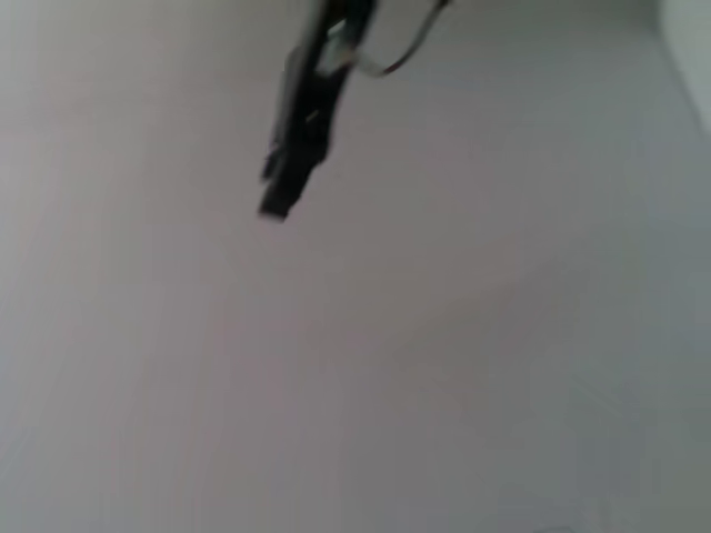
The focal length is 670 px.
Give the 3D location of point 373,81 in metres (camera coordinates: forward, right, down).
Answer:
(0.592, 0.022, -0.164)

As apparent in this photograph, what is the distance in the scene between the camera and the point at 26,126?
1.814ft

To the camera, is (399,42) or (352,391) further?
(399,42)

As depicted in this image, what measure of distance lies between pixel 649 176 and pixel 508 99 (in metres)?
0.13

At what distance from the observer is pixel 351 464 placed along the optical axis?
1.423 feet

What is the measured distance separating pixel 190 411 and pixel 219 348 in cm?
4.7

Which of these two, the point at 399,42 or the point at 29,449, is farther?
the point at 399,42

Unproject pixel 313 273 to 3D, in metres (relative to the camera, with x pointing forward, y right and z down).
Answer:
(0.499, -0.025, 0.003)

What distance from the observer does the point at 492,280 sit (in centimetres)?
50.2

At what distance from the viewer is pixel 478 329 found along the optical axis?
0.48 m

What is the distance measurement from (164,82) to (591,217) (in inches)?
14.53

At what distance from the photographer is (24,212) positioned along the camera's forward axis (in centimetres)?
51.3

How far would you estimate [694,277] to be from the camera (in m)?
0.51

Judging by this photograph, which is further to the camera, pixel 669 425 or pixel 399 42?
pixel 399 42

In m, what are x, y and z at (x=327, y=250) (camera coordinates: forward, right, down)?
(0.509, -0.016, -0.014)

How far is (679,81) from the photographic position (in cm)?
60.8

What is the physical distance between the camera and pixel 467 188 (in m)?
0.54

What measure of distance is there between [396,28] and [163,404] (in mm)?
394

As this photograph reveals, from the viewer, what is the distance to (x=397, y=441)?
0.44 meters

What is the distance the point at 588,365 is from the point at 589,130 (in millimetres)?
214
